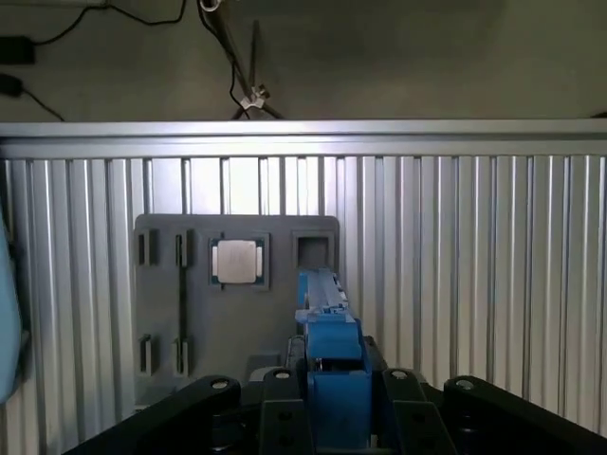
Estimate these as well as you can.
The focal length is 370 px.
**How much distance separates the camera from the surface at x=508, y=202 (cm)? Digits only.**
39.0

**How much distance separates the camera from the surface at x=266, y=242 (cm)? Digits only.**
36.9

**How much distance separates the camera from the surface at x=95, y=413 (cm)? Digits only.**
38.7

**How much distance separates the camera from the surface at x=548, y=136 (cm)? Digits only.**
38.9

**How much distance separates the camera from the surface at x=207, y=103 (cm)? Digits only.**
117.3

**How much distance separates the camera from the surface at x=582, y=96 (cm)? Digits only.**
118.5

